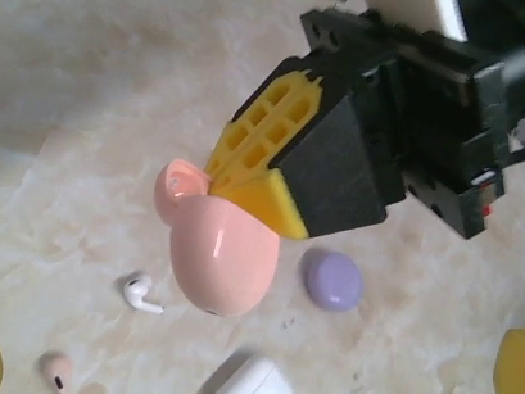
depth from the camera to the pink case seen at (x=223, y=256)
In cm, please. 15.6
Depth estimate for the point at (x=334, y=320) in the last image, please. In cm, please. 42.6
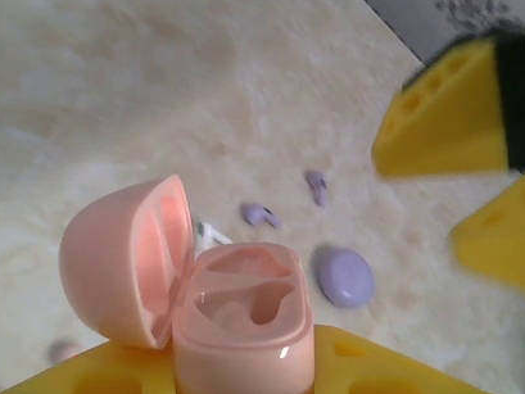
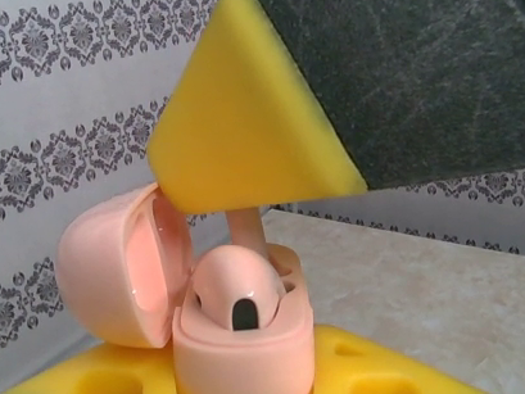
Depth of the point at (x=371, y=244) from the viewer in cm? 73.1
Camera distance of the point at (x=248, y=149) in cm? 7.6
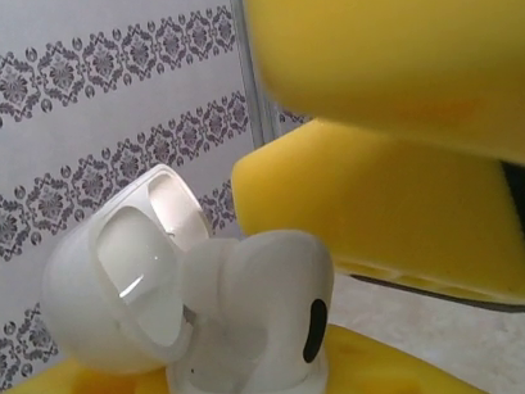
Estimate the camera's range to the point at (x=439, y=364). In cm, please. 53.8
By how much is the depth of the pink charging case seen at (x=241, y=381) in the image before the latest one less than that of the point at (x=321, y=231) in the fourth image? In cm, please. 3.1
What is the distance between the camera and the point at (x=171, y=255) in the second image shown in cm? 9.0
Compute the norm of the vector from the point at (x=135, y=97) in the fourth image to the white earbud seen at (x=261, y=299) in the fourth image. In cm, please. 61.2
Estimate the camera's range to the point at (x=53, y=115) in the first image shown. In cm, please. 38.5
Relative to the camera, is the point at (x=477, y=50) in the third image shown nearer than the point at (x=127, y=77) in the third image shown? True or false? True.
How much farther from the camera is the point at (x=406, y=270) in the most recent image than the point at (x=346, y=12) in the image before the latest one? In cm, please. 3.2
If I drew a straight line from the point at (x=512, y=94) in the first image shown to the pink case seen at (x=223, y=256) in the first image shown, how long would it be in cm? 12.2
